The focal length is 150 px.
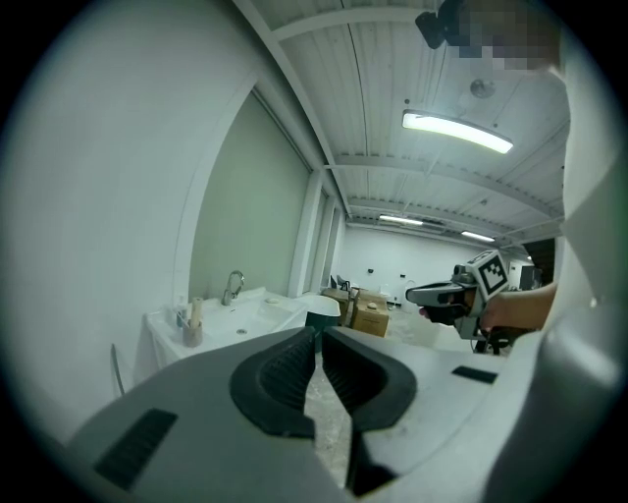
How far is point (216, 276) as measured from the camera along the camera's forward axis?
989 mm

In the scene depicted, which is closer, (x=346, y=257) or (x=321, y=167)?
(x=321, y=167)

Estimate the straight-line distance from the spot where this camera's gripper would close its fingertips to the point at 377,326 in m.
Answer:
2.704

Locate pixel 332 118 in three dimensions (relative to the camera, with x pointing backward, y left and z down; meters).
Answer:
(-1.489, -0.190, -1.680)

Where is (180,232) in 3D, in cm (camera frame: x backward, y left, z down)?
(-60.1, 70.7, -10.0)

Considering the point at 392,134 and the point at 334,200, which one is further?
the point at 334,200

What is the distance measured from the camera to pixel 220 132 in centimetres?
65.6

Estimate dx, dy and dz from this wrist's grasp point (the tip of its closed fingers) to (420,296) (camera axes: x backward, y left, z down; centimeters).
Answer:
(-12.5, -18.2, 2.9)

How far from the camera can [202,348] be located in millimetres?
452

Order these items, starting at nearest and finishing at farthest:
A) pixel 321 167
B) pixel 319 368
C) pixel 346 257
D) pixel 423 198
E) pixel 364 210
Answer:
pixel 319 368
pixel 321 167
pixel 423 198
pixel 364 210
pixel 346 257

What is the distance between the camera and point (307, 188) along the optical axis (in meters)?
2.288

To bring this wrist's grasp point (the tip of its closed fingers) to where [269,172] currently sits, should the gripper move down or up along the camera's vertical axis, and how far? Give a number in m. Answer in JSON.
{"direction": "up", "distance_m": 0.858}

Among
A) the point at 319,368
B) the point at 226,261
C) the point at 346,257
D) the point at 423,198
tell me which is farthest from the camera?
the point at 346,257

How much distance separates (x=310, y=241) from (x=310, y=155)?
1.276 metres

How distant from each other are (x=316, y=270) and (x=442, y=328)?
2.498 meters

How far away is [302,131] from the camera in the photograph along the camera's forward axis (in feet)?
4.798

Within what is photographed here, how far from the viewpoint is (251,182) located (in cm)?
116.9

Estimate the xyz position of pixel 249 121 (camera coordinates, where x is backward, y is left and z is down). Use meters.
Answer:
(-0.941, 0.565, -1.096)

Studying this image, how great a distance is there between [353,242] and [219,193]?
4.501 m

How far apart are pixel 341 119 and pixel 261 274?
212.2cm

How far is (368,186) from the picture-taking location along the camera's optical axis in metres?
2.995

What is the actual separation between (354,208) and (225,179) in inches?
152.80

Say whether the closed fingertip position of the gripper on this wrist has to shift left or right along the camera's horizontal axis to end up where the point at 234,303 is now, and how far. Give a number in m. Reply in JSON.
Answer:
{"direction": "left", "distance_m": 0.606}

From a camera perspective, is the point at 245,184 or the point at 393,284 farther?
the point at 393,284

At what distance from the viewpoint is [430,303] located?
22.2cm

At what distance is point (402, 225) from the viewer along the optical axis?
14.237 ft

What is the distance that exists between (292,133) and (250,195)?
99.6cm
